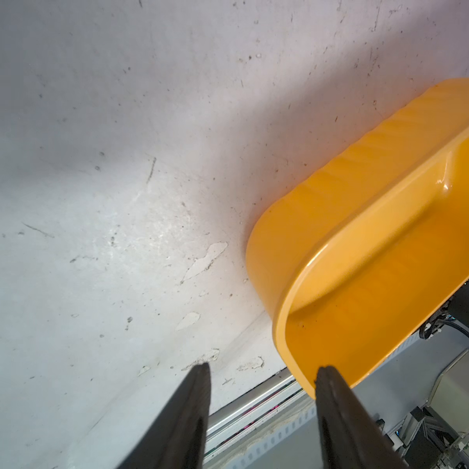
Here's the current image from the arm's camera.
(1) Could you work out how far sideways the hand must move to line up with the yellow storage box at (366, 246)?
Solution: right by 0.095 meters
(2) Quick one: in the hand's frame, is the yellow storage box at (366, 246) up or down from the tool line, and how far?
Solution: down by 0.039 meters
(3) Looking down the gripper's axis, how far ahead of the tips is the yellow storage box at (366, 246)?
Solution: 0.158 meters
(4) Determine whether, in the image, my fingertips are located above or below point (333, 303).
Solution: below
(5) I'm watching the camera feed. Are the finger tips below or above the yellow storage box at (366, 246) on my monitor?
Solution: below
